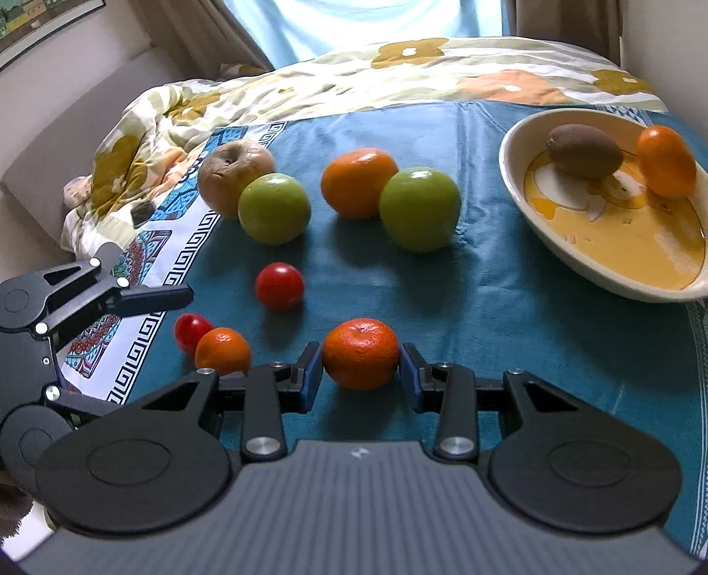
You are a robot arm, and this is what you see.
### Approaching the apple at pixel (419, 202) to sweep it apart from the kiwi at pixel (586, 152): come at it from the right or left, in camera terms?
right

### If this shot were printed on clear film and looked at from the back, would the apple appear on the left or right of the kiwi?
right

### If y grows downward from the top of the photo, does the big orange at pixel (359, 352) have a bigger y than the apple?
yes

